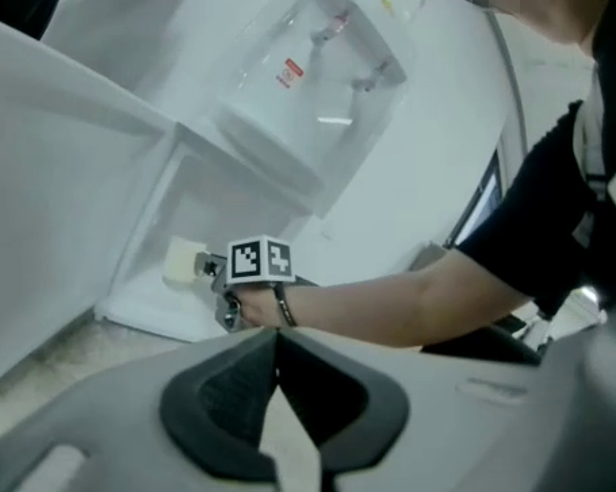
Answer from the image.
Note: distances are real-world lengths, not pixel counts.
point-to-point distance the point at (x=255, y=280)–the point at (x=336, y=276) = 91 centimeters
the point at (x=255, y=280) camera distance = 29 centimeters
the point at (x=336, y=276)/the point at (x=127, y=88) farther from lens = the point at (x=336, y=276)
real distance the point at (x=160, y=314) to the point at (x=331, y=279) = 91 centimeters
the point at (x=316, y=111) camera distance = 30 centimeters
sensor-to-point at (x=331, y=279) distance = 115 centimeters
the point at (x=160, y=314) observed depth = 35 centimeters
